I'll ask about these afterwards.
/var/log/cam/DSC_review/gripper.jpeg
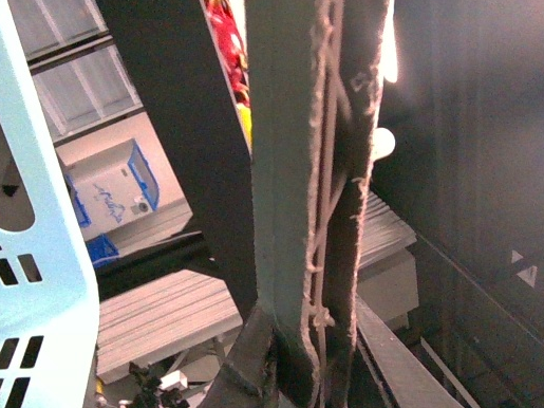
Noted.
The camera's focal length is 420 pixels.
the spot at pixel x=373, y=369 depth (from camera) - 7.6 centimeters
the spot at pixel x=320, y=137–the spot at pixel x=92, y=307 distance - 24.6 centimeters
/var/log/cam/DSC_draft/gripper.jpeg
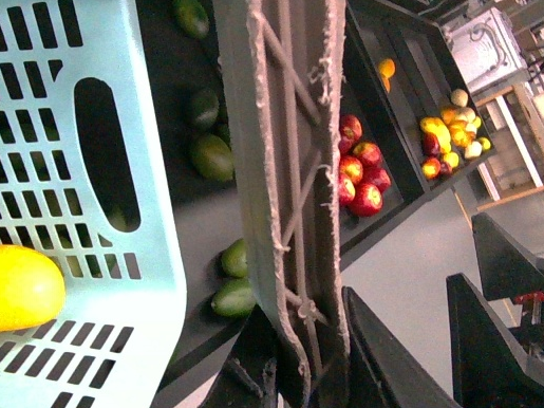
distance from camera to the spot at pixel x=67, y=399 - 23.1 centimeters
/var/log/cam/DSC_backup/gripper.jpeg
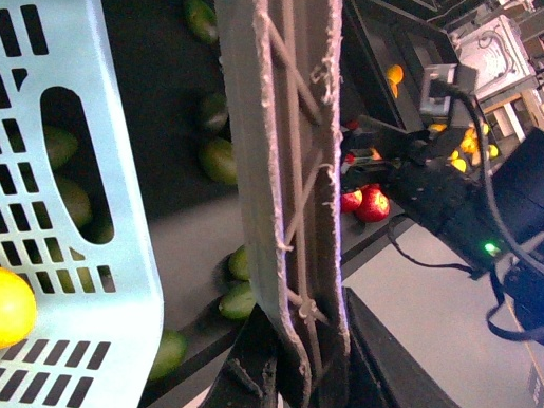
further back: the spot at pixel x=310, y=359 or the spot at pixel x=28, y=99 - the spot at pixel x=28, y=99
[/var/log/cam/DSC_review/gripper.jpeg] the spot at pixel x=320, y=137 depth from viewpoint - 6.2 centimeters
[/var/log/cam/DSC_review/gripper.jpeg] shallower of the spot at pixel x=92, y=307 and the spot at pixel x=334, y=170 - the spot at pixel x=334, y=170
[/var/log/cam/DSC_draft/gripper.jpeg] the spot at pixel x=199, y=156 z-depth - 60.0 centimeters
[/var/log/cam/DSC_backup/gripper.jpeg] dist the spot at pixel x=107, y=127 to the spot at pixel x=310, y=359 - 19.3 centimeters
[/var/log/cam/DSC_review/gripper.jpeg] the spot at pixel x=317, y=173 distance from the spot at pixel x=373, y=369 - 3.8 centimeters
